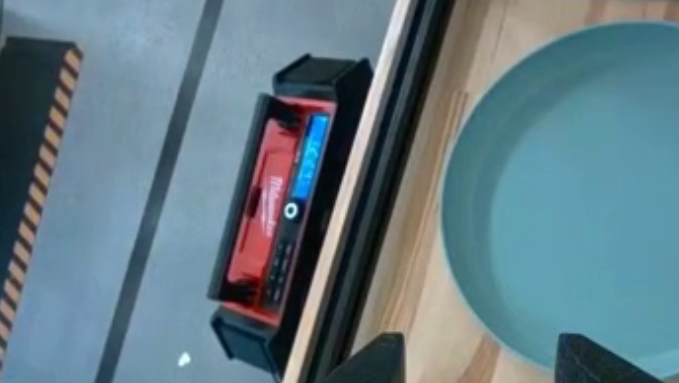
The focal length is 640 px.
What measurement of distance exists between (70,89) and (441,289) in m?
2.189

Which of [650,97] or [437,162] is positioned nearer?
[650,97]

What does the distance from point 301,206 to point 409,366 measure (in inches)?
27.02

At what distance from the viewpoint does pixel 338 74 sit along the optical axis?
107.1 centimetres

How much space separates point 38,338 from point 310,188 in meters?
1.496

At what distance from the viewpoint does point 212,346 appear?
167.9cm

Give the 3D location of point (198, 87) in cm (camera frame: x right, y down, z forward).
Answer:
(-39.0, -28.9, 192.5)

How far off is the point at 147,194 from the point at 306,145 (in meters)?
1.026

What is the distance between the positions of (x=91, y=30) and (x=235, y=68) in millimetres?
723

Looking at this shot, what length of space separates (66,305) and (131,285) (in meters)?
0.308

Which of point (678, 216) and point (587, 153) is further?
point (587, 153)

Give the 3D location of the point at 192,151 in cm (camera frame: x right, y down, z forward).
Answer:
(-40.2, -10.8, 188.2)

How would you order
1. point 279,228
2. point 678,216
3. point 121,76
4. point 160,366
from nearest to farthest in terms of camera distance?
point 678,216
point 279,228
point 160,366
point 121,76

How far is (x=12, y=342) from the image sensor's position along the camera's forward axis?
2.216m

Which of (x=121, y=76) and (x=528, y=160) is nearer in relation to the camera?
(x=528, y=160)

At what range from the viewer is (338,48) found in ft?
5.366

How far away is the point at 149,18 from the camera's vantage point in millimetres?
2132

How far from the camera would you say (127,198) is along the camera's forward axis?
2013 mm

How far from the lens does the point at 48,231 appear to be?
87.33 inches

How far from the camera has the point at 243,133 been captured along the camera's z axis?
1774 mm

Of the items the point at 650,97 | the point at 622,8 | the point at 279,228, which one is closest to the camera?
the point at 650,97

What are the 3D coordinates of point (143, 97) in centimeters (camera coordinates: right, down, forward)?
(-58.2, -27.7, 206.6)

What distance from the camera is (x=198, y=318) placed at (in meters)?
1.730
